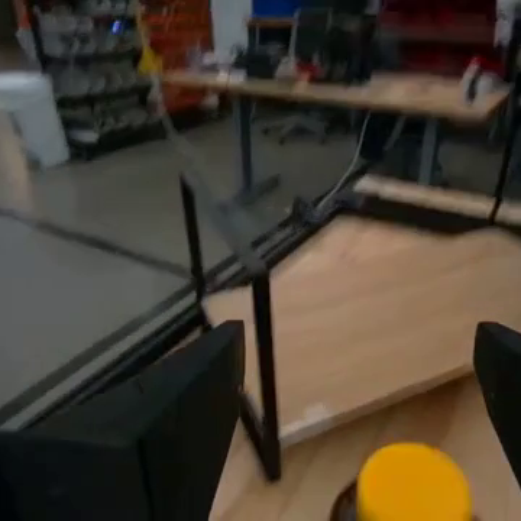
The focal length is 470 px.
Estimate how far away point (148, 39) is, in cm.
307.8
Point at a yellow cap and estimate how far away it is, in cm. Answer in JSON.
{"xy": [413, 485], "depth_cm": 10.3}
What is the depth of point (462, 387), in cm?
42.9
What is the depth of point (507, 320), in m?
0.447
